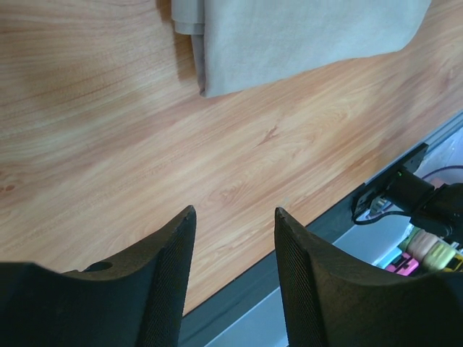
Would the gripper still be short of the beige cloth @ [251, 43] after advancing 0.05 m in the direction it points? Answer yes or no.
yes
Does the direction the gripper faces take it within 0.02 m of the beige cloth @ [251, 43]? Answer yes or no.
no
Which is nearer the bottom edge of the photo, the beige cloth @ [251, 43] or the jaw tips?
the jaw tips
